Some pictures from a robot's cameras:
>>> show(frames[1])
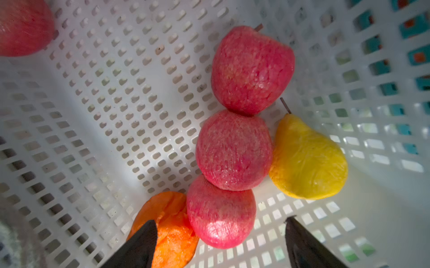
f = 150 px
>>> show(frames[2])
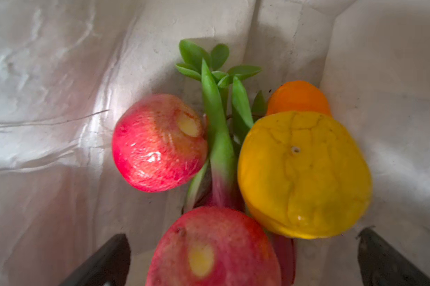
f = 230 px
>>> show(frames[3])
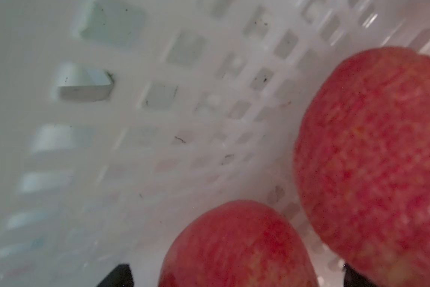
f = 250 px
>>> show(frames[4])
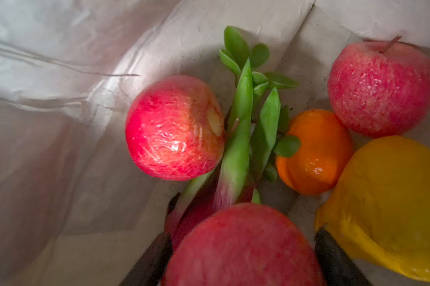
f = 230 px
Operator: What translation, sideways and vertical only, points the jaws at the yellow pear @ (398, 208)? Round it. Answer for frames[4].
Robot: The gripper is lined up with the yellow pear @ (398, 208) once it moves 7 cm to the right and 0 cm up.
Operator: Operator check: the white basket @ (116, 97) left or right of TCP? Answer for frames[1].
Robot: To center on the white basket @ (116, 97), the arm must translate left.
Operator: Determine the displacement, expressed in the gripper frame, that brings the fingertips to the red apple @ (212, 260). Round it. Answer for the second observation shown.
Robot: Along the gripper's own axes, the red apple @ (212, 260) is offset from the fingertips by 1 cm to the left, 1 cm down and 0 cm back.
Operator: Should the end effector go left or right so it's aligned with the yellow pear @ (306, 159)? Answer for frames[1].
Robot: Compared with the jaws, the yellow pear @ (306, 159) is off to the right.
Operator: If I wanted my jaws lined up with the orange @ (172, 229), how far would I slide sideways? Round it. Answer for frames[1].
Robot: To line the gripper up with the orange @ (172, 229), it needs to move 4 cm to the left.
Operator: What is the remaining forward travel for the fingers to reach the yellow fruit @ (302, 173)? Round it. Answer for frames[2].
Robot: Counting only the direction the gripper points, the yellow fruit @ (302, 173) is ahead of the jaw tips by 1 cm.
